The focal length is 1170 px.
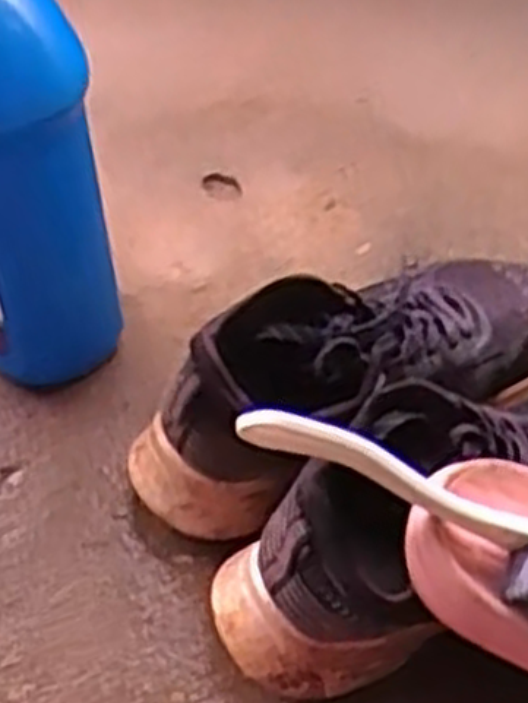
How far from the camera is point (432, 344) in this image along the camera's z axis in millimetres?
588

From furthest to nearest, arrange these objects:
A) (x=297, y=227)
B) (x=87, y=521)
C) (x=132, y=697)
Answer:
(x=297, y=227), (x=87, y=521), (x=132, y=697)

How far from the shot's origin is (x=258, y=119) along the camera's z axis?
2.673 feet

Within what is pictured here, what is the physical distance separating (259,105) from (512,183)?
0.187m

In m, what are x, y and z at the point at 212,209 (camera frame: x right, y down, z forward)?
(-0.032, -0.090, 0.744)

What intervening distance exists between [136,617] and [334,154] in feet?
1.183

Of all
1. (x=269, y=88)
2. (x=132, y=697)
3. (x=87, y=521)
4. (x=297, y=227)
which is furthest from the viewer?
(x=269, y=88)

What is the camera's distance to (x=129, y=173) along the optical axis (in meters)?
0.742

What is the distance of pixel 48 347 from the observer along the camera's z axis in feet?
2.064

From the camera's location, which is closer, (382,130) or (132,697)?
(132,697)

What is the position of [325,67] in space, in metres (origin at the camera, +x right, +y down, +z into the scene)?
(0.044, -0.202, 0.834)

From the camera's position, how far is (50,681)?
21.04 inches

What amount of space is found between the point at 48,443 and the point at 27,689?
139mm

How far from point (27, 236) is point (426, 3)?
43.4cm

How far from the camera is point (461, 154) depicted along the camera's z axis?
0.772 m

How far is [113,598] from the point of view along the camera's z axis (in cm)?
56.3

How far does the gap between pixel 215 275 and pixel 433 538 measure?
11.05 inches

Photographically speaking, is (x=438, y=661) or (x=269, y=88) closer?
(x=438, y=661)

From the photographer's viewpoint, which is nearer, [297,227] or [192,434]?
[192,434]

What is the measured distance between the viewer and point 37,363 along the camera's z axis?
0.635 m

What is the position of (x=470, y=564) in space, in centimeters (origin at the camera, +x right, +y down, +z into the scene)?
(8.6, 8.9, 47.7)

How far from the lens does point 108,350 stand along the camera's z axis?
651 mm

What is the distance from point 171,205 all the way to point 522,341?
244 millimetres
